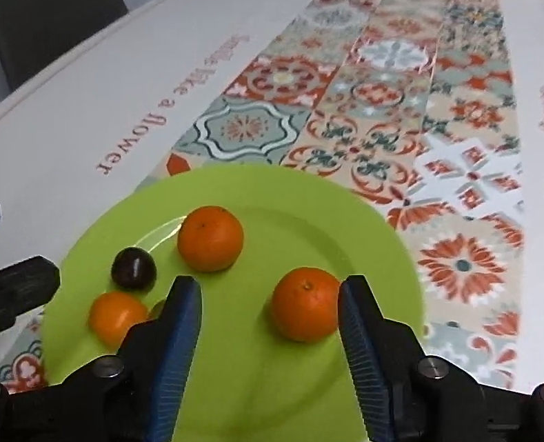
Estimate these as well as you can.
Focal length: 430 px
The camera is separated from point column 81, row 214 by 12.4 inches.
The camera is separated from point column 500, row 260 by 10.0 inches.
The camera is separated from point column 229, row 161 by 13.5 inches.
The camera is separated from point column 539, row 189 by 11.5 inches.
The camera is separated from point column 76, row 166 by 14.0 inches.
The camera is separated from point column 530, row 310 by 8.9 inches.
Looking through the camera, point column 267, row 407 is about 8.0 inches away.
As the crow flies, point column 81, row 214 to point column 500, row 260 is 12.2 inches.
